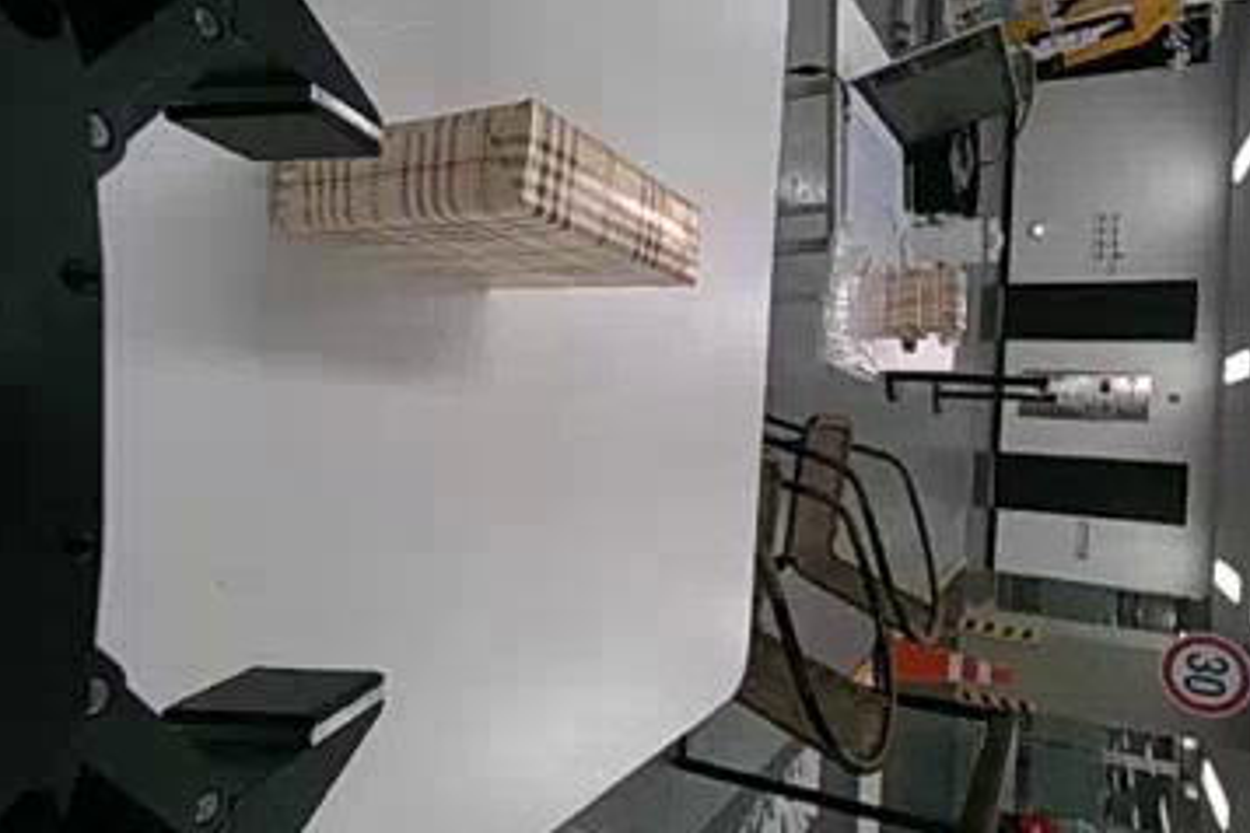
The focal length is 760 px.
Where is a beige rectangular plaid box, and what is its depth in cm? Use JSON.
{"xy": [498, 197], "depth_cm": 20.7}
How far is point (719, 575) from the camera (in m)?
0.588
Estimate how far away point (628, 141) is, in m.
0.446
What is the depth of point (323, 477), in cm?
27.2
